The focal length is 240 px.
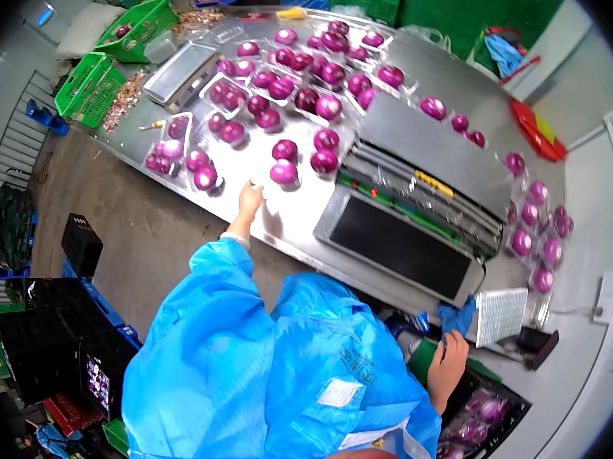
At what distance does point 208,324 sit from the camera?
0.756ft

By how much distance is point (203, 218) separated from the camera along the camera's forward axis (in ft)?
4.98

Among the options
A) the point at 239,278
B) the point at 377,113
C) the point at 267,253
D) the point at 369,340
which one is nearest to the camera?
the point at 369,340

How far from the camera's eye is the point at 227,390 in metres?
0.14

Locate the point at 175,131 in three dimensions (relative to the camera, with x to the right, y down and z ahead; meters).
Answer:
(-0.436, -0.329, 0.650)

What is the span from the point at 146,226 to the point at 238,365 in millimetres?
1819

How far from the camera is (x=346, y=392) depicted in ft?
0.56

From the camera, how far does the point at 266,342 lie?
0.676ft

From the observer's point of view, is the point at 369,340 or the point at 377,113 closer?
the point at 369,340

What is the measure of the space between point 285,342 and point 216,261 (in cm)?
26.0

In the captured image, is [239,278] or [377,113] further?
[377,113]

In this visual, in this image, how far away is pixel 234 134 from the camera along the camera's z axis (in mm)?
700

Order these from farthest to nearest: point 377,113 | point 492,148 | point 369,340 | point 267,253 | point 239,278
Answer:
point 267,253
point 492,148
point 377,113
point 239,278
point 369,340

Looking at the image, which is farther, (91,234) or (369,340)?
(91,234)

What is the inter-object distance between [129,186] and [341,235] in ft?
6.29

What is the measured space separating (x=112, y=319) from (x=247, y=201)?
1.84 meters

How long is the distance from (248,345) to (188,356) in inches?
2.32

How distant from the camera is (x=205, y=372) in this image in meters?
0.15

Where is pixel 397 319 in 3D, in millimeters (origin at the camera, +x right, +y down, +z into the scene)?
(483, 475, 1118)

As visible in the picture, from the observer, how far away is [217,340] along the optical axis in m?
0.20

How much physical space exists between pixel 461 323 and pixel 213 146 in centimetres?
100.3

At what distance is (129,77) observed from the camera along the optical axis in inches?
32.30

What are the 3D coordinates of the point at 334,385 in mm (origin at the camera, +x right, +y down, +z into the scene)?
(27, 144, 182)
